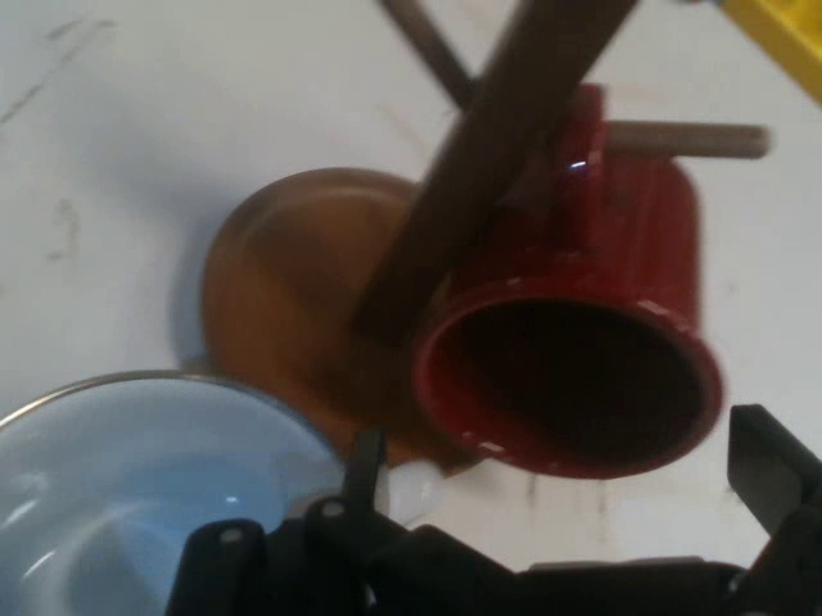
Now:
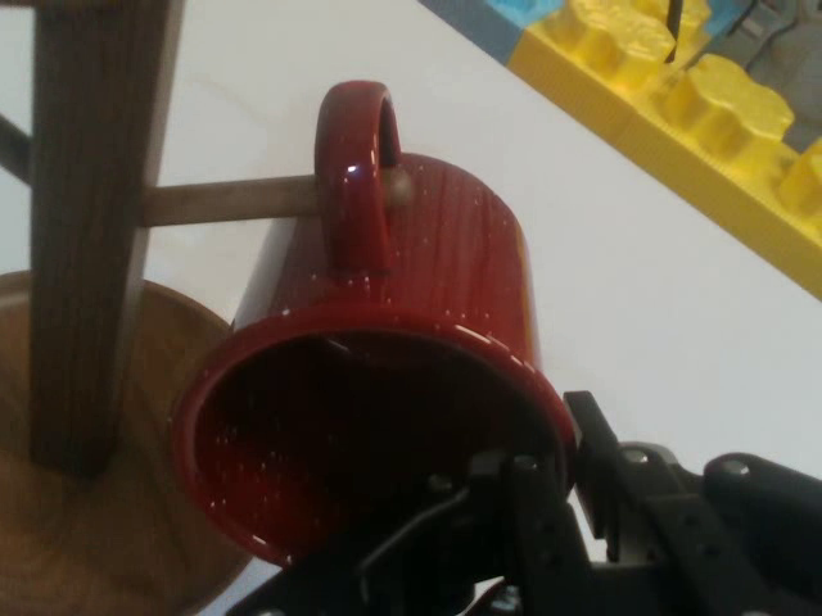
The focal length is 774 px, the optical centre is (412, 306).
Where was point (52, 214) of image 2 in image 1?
[466, 131]
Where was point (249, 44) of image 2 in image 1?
out of view
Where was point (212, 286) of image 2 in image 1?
hidden
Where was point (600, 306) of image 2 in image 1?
[800, 269]
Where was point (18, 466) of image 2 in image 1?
[329, 329]
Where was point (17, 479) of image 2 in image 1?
[328, 339]
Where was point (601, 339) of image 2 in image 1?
[799, 301]
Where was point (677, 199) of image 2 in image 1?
out of view
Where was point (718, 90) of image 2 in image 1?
out of view
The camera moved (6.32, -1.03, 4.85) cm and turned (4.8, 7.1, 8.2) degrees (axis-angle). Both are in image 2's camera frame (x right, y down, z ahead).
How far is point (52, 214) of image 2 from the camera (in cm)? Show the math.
In image 1: (466, 131)
Lens distortion: small
Corrected for the turn = (466, 131) rotated by (-4.8, -7.1, -8.2) degrees = (350, 199)
Disparity in x = 350 - 52 = 298 px
Pixels from centre = 350 - 412 = -62 px
Depth = (focal length · move right - pixels from centre · move ahead) / disparity = (774 · 6.32 - (-62) · 4.85) / 298 = (4891.68 - (-300.7)) / 298 = 5192.38 / 298 = 17.4 cm
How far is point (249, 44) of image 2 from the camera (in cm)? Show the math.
In image 1: out of view, so can't triangulate
Depth by eye ≈ 49.0 cm
